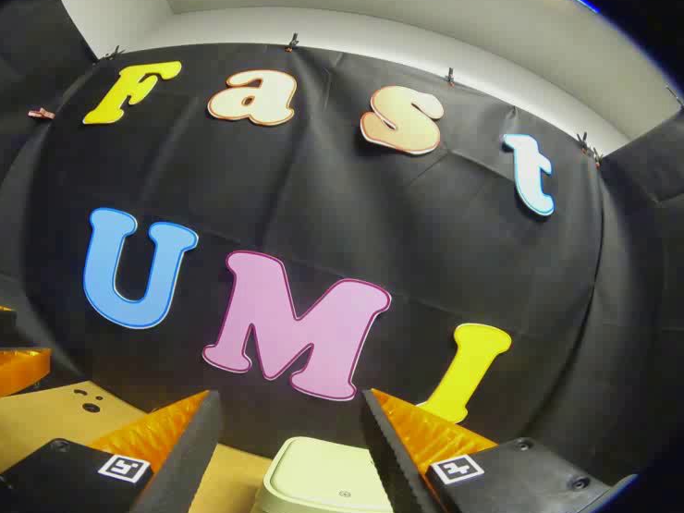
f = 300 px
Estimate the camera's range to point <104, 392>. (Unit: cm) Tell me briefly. The range from the camera to point <104, 392> is 58.1 cm.
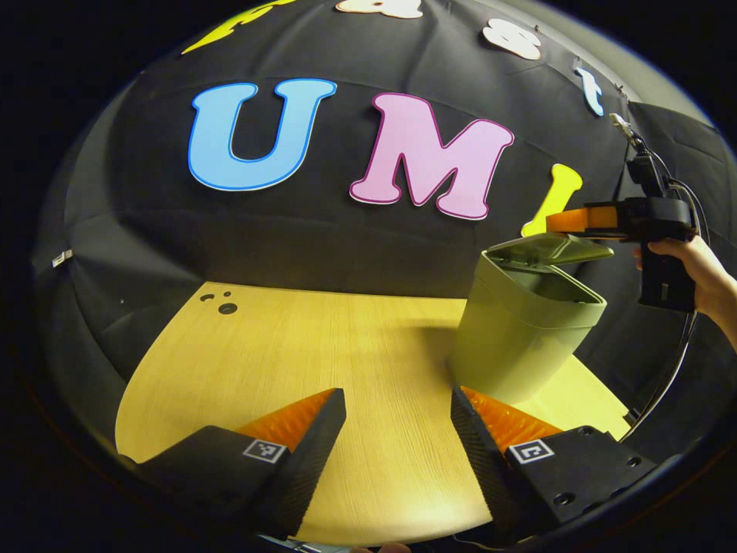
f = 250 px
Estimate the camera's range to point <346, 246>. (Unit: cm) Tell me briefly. The range from the camera to point <346, 246> is 63.0 cm.
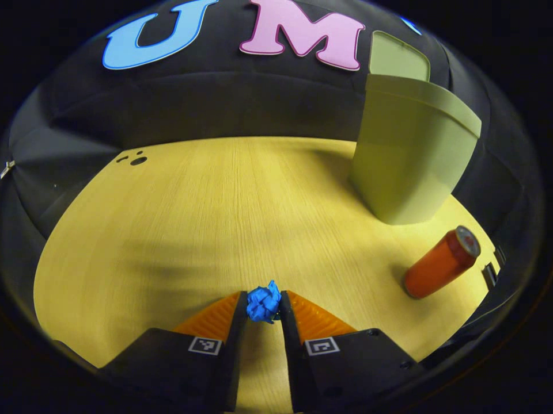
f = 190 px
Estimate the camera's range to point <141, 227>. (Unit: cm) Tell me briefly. The range from the camera to point <141, 227> is 23.9 cm.
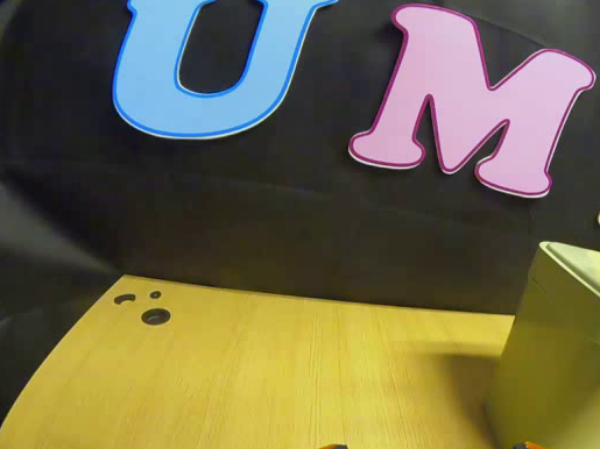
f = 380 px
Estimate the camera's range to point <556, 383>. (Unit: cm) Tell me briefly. The range from the camera to point <556, 383> is 29.2 cm.
